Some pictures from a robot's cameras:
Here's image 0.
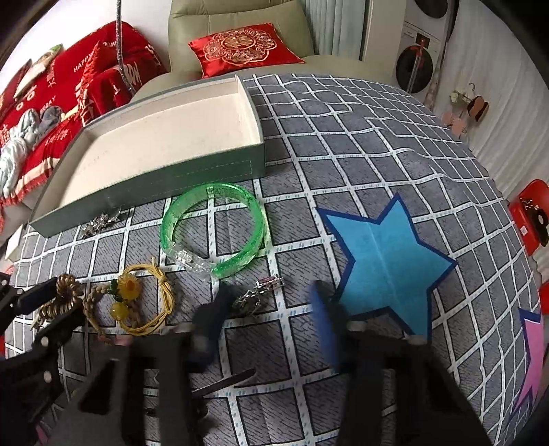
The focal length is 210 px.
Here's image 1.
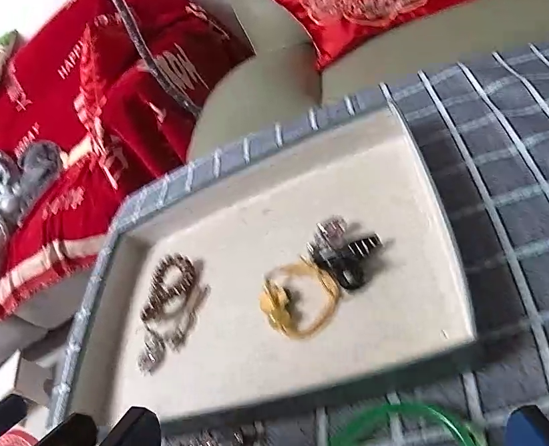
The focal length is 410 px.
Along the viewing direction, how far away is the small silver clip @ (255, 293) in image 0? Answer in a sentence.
The estimated depth of the small silver clip @ (255, 293) in image 0 from the camera is 124 mm.
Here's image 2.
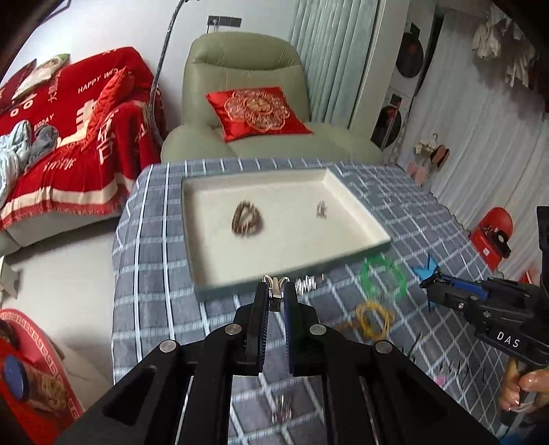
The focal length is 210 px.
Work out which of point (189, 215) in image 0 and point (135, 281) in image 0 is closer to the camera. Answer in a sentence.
Measured from the camera, the closer of point (189, 215) in image 0 and point (135, 281) in image 0 is point (135, 281) in image 0.
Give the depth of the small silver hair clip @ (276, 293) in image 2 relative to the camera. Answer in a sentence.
Measured from the camera, the small silver hair clip @ (276, 293) in image 2 is 126 mm away.
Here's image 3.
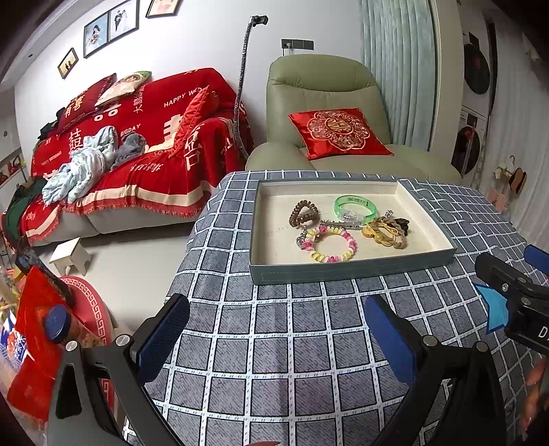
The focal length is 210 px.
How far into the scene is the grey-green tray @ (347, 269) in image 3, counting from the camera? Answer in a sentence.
Along the camera's viewing axis, the grey-green tray @ (347, 269) in image 3 is 227 mm out.
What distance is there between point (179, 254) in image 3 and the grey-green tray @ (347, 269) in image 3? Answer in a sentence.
In the real scene, point (179, 254) in image 3 and the grey-green tray @ (347, 269) in image 3 are separated by 1031 mm, point to point.
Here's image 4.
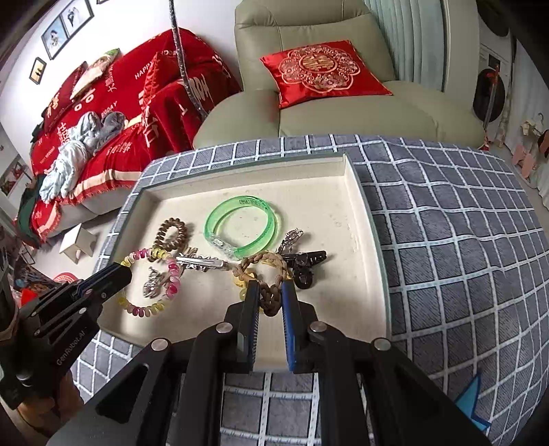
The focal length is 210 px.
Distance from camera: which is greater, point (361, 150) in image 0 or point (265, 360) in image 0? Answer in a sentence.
Given point (361, 150) in image 0 and point (265, 360) in image 0, the farther one from the lens is point (361, 150) in image 0.
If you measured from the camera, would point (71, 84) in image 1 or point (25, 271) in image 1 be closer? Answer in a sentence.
Comparing point (71, 84) in image 1 and point (25, 271) in image 1, the smaller distance from the camera belongs to point (25, 271) in image 1.
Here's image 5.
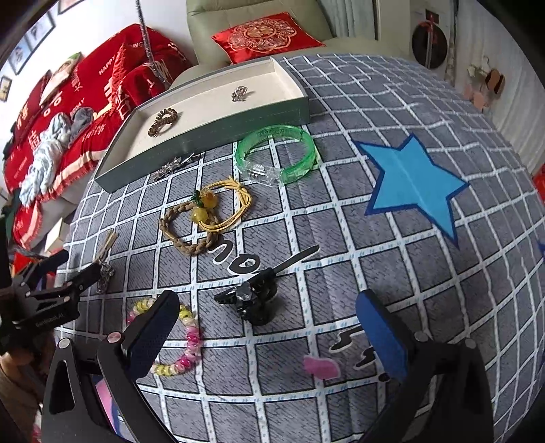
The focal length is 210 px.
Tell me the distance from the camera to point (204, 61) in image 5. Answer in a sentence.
The range from the camera to point (204, 61) in image 5 is 808 mm.
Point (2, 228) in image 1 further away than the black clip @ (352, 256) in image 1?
yep
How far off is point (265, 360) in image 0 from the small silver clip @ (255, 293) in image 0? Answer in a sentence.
The straight-line distance between the small silver clip @ (255, 293) in image 0 and point (265, 360) in image 0 is 41 mm.
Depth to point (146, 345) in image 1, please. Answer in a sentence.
As far as I can tell, point (146, 345) in image 1 is 299 mm from the camera.
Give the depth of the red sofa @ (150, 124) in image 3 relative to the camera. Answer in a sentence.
The red sofa @ (150, 124) in image 3 has a depth from the camera of 1150 mm.
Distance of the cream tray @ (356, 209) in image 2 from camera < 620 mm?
yep
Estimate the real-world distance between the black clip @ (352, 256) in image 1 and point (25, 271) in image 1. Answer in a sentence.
The actual distance between the black clip @ (352, 256) in image 1 and point (25, 271) in image 1 is close to 1225 mm.
